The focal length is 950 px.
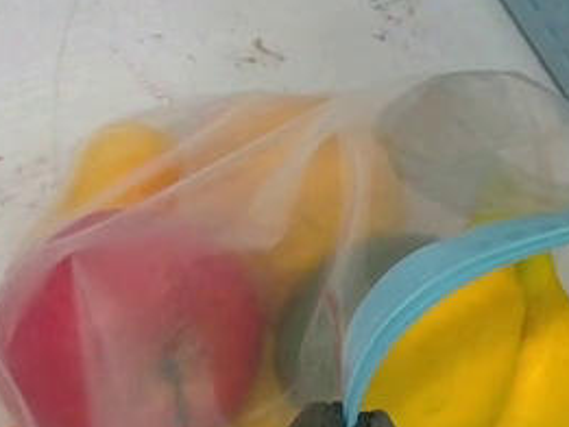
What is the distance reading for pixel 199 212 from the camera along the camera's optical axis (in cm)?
30.4

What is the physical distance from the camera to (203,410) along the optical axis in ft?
0.866

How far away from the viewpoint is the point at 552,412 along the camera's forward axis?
227mm

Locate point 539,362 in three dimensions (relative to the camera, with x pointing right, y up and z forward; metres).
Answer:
(0.064, -0.037, 0.228)

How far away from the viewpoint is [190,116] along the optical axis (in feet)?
1.320

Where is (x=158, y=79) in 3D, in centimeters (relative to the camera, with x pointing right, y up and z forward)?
(-5.2, 5.6, 41.7)

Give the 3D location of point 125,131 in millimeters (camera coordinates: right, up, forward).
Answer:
(-57, 29, 359)

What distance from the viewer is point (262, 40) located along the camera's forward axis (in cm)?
43.0

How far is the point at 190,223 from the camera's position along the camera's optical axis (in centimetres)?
29.5

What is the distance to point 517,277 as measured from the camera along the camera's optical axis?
23.5 centimetres

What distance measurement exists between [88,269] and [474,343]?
4.35 inches

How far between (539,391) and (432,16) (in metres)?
0.257

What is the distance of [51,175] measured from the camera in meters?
0.397

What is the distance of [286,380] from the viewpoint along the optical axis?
260 millimetres
